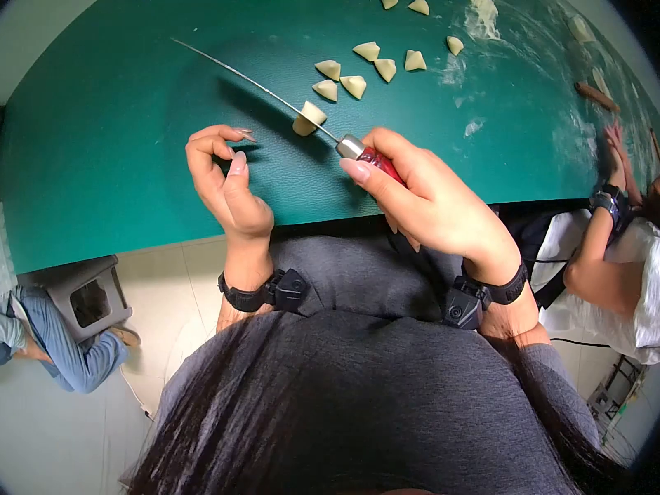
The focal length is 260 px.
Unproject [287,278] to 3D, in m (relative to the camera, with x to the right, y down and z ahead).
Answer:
(-0.048, 0.035, 0.285)

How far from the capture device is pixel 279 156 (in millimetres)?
265

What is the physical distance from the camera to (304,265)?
0.368 m

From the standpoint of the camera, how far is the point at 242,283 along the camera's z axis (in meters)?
0.270

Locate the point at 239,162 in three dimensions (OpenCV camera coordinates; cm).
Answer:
(-7.1, -6.8, 18.5)

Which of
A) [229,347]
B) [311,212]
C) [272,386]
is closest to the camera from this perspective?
[272,386]

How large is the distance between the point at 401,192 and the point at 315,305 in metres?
0.207

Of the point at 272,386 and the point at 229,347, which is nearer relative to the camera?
the point at 272,386

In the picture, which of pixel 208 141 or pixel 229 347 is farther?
pixel 229 347

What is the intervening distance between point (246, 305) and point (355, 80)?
0.285 m

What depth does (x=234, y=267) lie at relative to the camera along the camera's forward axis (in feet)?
0.866

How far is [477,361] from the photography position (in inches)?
6.72

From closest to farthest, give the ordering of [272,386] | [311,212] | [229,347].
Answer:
[272,386] < [229,347] < [311,212]

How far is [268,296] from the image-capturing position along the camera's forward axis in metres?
0.300

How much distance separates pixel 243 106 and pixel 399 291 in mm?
299

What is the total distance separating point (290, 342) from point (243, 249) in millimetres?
103

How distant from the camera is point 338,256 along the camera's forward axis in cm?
33.9

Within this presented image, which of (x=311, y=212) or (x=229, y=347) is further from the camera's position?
(x=311, y=212)

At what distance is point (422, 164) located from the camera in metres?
0.162

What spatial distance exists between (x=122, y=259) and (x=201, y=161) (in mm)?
1478

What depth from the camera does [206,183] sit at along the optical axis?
190mm

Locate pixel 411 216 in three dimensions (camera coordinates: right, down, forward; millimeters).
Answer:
(56, -21, 167)

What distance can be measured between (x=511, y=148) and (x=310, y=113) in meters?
0.271
